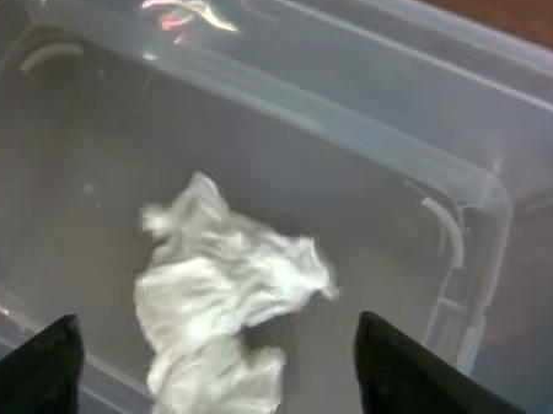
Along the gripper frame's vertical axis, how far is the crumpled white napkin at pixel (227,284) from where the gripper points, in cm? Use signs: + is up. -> -5
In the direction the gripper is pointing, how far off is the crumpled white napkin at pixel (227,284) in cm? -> 8
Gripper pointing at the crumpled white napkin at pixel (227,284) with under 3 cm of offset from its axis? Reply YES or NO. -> NO
